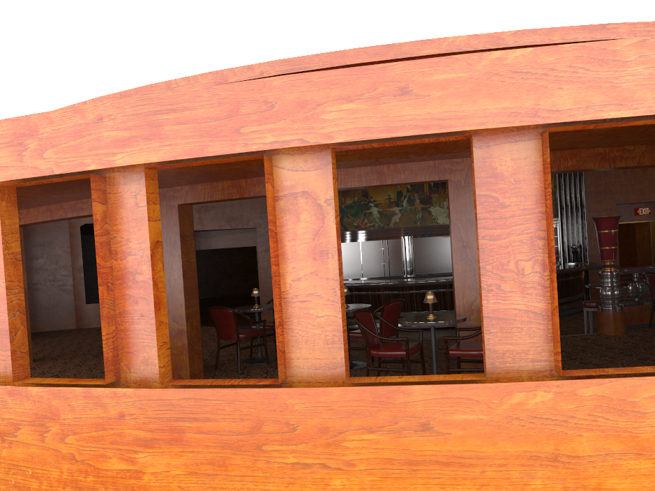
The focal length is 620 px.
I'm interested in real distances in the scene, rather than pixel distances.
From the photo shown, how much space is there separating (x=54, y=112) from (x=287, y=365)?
7.66ft

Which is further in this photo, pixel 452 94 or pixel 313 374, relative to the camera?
pixel 313 374

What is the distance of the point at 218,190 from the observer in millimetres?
6853

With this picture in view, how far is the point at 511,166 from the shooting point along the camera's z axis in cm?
375

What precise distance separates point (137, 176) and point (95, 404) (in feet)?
5.17

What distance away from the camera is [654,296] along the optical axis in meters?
8.65

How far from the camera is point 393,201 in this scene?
1569 cm

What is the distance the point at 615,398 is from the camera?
3488mm

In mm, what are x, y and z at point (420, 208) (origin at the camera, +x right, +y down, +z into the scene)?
(2369, -926, 15701)

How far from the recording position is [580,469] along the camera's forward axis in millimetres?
3507

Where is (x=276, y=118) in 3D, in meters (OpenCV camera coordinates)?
(-0.31, -0.77, 3.77)

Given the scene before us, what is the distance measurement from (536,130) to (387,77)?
37.6 inches

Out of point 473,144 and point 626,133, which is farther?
point 626,133

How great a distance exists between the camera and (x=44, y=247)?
1372cm

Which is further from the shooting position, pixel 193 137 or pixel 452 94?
pixel 193 137

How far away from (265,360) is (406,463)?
15.2ft

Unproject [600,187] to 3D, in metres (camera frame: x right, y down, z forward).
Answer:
(6.81, -1.45, 15.49)

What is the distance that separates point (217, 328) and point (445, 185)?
31.0 ft

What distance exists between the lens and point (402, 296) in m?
13.0

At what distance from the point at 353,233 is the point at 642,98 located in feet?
40.1

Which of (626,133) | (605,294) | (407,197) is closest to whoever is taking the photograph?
(626,133)

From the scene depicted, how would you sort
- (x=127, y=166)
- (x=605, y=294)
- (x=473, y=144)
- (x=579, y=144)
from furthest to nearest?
(x=605, y=294) → (x=579, y=144) → (x=127, y=166) → (x=473, y=144)

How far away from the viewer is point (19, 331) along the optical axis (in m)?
4.58
